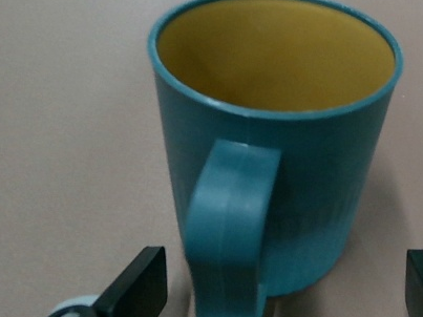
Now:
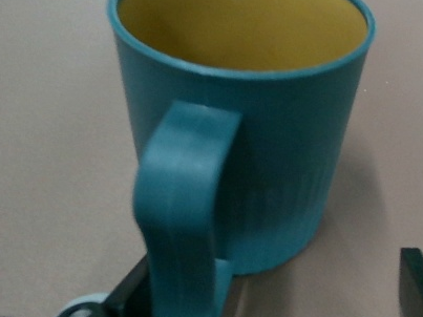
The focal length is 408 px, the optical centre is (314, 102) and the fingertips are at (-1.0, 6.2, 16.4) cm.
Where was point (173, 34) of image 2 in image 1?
[204, 63]
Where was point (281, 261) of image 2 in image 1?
[311, 281]
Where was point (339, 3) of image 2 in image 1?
[365, 32]
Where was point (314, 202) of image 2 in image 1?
[343, 225]
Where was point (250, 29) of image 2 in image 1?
[275, 56]
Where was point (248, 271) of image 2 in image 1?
[280, 292]
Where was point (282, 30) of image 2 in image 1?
[307, 57]
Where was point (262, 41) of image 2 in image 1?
[287, 67]
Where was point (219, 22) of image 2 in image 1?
[246, 50]
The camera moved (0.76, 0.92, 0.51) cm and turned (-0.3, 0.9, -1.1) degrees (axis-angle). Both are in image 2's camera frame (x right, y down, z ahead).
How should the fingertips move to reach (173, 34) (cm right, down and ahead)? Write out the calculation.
In image 1: (204, 63)
Lens distortion: small
With the camera's turn undone = (204, 63) rotated by (0.3, -0.9, 1.1) degrees = (198, 58)
Shift in x = 198 - 173 = 25 px
Pixels from centre = 198 - 314 = -116 px
Depth = (focal length * move right - pixels from centre * move ahead) / shift = (408 * 0.76 - (-116) * 0.51) / 25 = (310.08 - (-59.16)) / 25 = 369.24 / 25 = 14.8 cm
Right of the camera = (x - centre x) * depth / focal length = (173 - 314) * 14.8 / 408 = -5.1 cm
Down from the camera = (y - centre y) * depth / focal length = (34 - 102) * 14.8 / 408 = -2.5 cm
From the fingertips = (right, down, depth) - fingertips = (-5.1, -2.5, 14.8) - (-1.0, 6.2, 16.4) = (-4.1, -8.7, -1.6) cm
Would closing now pinch that exact spot? no
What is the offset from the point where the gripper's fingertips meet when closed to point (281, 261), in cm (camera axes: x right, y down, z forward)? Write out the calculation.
In image 1: (311, 281)
Lens distortion: small
With the camera's turn undone = (311, 281) rotated by (0.3, -0.9, 1.1) degrees = (301, 278)
Shift in x = 301 - 281 = 20 px
Pixels from centre = 301 - 314 = -13 px
Depth = (focal length * move right - pixels from centre * move ahead) / shift = (408 * 0.76 - (-13) * 0.51) / 20 = (310.08 - (-6.63)) / 20 = 316.71 / 20 = 15.8 cm
Right of the camera = (x - centre x) * depth / focal length = (281 - 314) * 15.8 / 408 = -1.3 cm
Down from the camera = (y - centre y) * depth / focal length = (261 - 102) * 15.8 / 408 = 6.2 cm
From the fingertips = (right, down, depth) - fingertips = (-1.3, 6.2, 15.8) - (-1.0, 6.2, 16.4) = (-0.3, 0.0, -0.6) cm
Would closing now pinch that exact spot? yes
